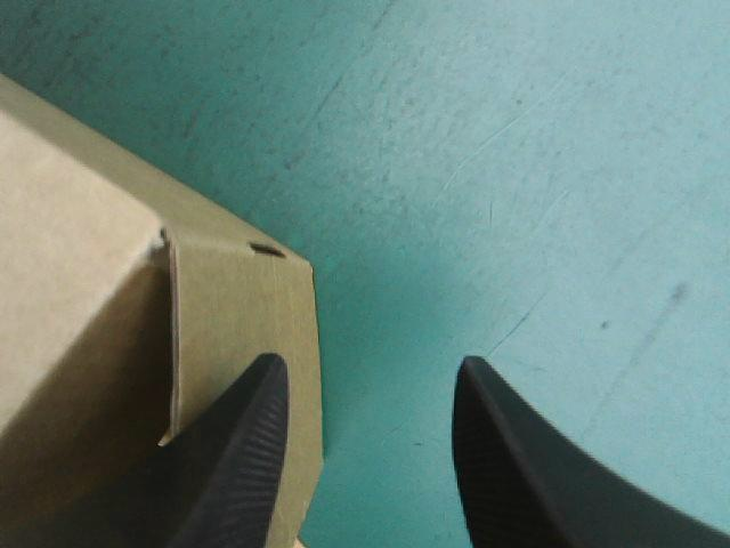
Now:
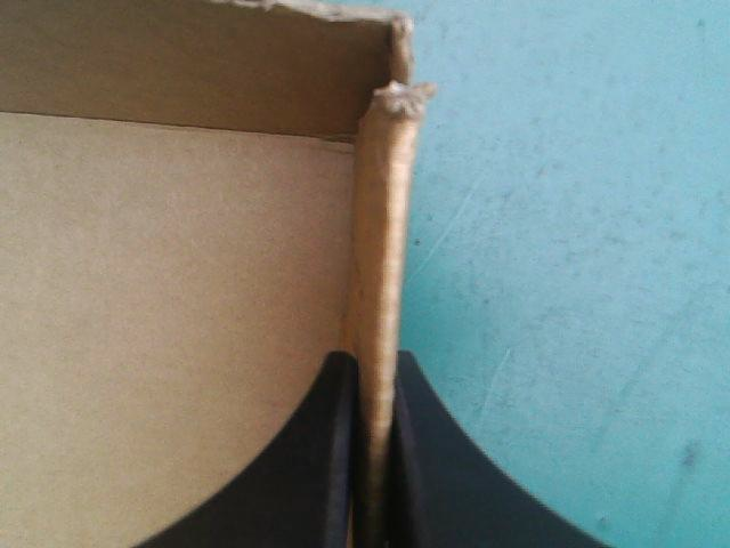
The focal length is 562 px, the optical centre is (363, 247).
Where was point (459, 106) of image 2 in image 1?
[567, 37]
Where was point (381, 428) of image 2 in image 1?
moved
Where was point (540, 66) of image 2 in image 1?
[624, 24]
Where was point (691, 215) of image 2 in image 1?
[702, 139]
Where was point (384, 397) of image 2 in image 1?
moved
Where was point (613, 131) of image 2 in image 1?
[662, 75]
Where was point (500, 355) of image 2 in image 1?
[556, 205]
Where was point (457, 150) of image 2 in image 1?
[559, 65]
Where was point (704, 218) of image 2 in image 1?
[710, 143]
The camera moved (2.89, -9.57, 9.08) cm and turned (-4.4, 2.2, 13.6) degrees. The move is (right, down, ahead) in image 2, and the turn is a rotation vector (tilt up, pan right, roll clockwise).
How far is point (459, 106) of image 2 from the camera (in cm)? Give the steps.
In image 1: (567, 37)
Lens distortion: small
Corrected for the turn = (567, 37) rotated by (4.4, -2.2, -13.6) degrees = (489, -52)
Shift in y = -52 - 106 = -158 px
Pixels from centre = -52 - 247 = -299 px
Depth = (focal length · move down - pixels from centre · move ahead) / shift = (562 · (-9.57) - (-299) · 9.08) / (-158) = (-5378.34 - (-2714.92)) / (-158) = -2663.42 / (-158) = 16.9 cm
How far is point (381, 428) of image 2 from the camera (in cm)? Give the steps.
In image 1: it moved, so can't triangulate
Depth by eye ≈ 9.3 cm
